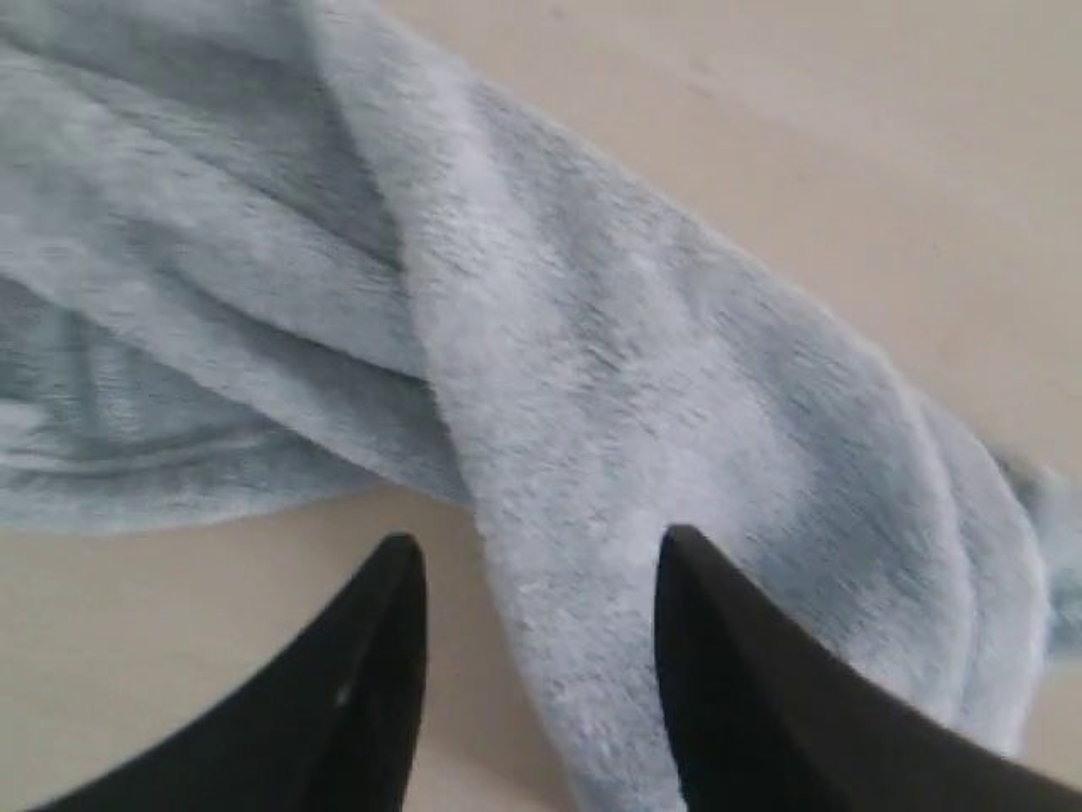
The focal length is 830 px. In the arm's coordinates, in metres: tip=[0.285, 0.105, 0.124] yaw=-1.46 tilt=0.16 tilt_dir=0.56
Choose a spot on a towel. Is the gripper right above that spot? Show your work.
Towel: pixel (643, 408)
Spot straight below the gripper: (555, 434)
Gap right in the image ~ 0.022 m
Gap up in the image ~ 0.007 m
Image right, in the arm's axes = (cos(yaw), sin(yaw)) = (cos(-1.46), sin(-1.46)) = (0.111, -0.994)
Image up, in the arm's axes = (-sin(yaw), cos(yaw)) = (0.994, 0.111)
Move = gap right * image right + gap up * image up = 0.022 * (0.111, -0.994) + 0.007 * (0.994, 0.111) = (0.009, -0.021) m
New position = tip + move = (0.285, 0.105) + (0.009, -0.021) = (0.294, 0.084) m
Distance to move = sqrt(0.009**2 + (-0.021)**2) = 0.023 m
Lined up (within 0.02 m)? 0.023 >= 0.02, so no
